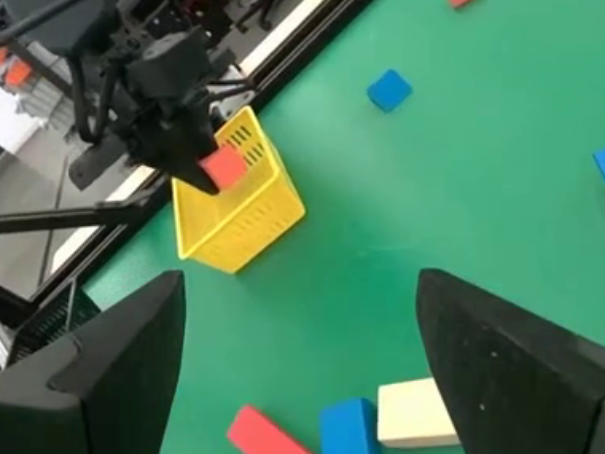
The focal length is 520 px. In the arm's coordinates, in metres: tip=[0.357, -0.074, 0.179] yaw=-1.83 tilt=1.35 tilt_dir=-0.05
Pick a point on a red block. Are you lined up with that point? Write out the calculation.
Red block: at (252, 424)
Where the gripper would land, going straight down: below the picture
Error right in the picture ≈ -0.166 m
Error up in the picture ≈ 0.098 m
Picture right, in the arm's axes = (cos(yaw), sin(yaw)) = (cos(-1.83), sin(-1.83)) = (-0.256, -0.967)
Picture up, in the arm's axes = (-sin(yaw), cos(yaw)) = (0.967, -0.256)
Move = error right × picture right + error up × picture up = -0.166 × (-0.256, -0.967) + 0.098 × (0.967, -0.256) = (0.137, 0.135) m
Target = tip + move = (0.357, -0.074) + (0.137, 0.135) = (0.494, 0.061) m
Distance to move = √(0.137² + 0.135²) = 0.192 m
Lined up (within 0.02 m)? 0.192 ≥ 0.02, so no
